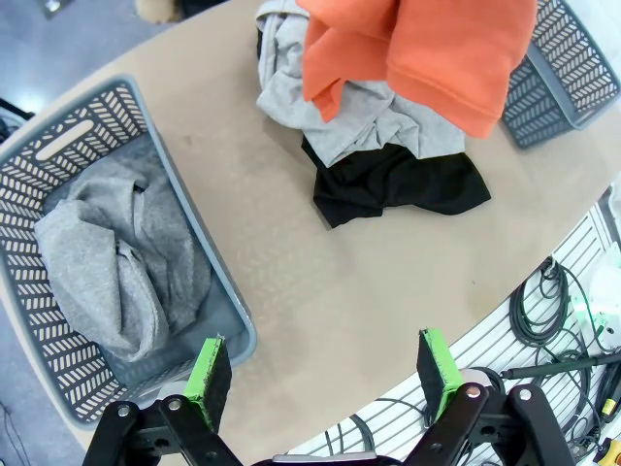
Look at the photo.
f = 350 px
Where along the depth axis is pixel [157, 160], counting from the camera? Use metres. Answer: 0.409 m
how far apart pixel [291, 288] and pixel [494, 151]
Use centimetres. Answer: 35.6 cm
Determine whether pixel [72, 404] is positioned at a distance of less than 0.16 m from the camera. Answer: no
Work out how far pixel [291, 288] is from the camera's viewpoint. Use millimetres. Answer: 417 mm
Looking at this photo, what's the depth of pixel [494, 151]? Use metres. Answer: 0.469 m
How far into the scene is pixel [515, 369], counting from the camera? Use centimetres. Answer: 54.7 cm
